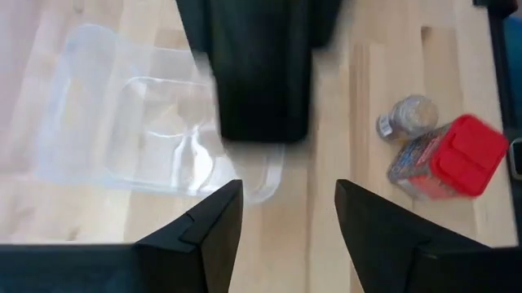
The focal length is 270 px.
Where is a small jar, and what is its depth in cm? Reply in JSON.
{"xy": [410, 120], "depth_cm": 25.2}
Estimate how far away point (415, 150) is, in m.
0.270
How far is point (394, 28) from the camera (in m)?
0.335
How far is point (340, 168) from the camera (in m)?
0.295
